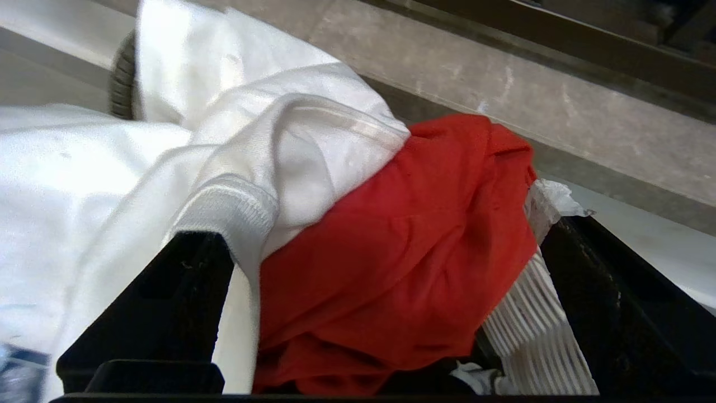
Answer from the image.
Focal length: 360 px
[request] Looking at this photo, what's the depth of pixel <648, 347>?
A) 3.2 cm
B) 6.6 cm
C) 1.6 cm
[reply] B
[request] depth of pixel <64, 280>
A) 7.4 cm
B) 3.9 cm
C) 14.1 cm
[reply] C
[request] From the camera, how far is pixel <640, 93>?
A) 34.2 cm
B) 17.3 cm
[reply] A
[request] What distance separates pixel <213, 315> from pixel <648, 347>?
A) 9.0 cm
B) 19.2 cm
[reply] A
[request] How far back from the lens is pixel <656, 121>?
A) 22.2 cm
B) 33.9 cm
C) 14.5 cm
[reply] B
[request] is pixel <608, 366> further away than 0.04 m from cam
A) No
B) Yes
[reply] B
